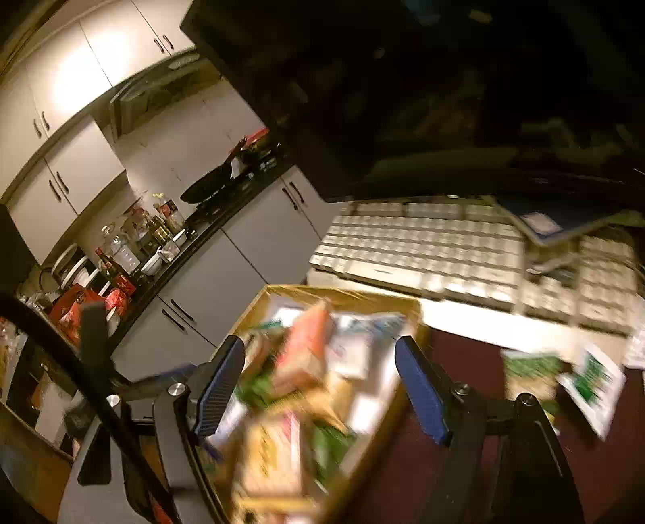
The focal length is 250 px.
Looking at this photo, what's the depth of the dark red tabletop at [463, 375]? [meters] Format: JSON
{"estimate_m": 0.176}
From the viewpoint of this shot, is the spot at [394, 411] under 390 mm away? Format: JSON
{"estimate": true}
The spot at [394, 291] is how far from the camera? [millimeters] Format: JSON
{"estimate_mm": 273}
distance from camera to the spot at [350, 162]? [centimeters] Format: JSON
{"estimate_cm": 32.4}
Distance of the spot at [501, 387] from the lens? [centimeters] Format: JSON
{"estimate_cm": 14.7}
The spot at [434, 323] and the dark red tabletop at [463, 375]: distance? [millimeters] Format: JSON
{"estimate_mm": 63}
